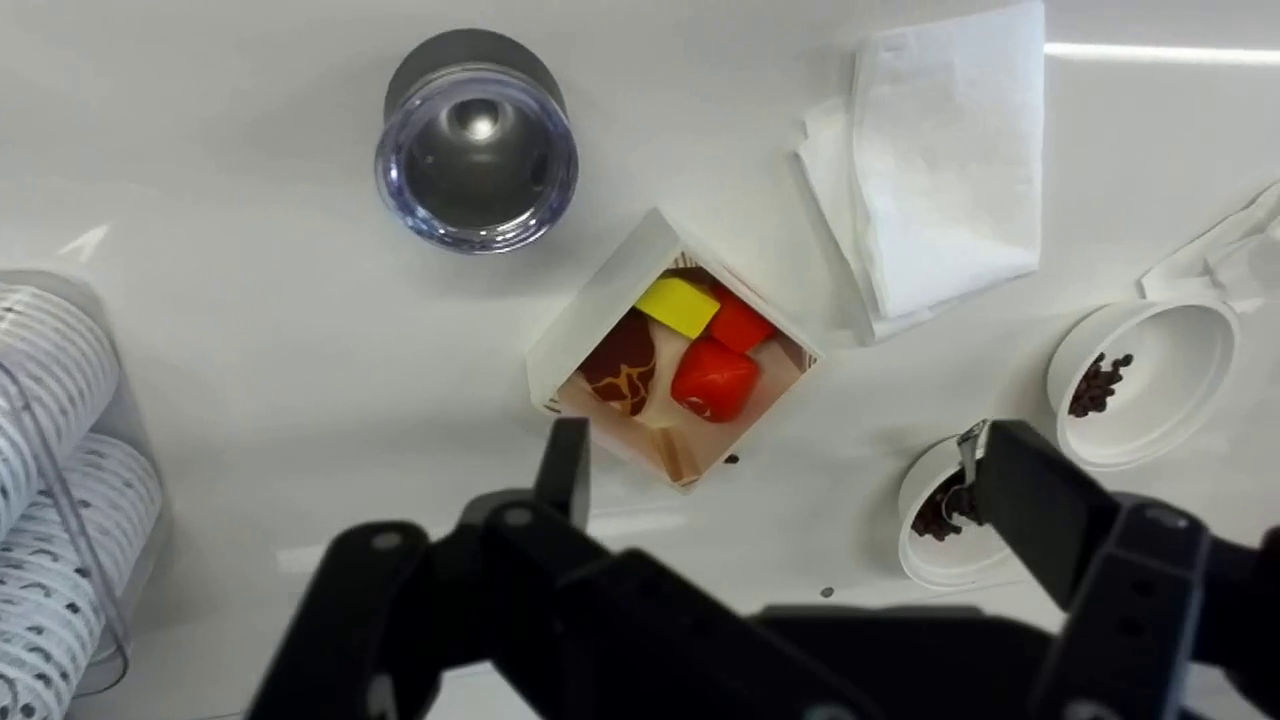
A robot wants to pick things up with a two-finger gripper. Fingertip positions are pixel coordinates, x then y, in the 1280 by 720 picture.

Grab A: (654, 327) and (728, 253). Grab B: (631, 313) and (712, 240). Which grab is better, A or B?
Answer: A

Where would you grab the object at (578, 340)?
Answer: [[679, 344], [748, 264]]

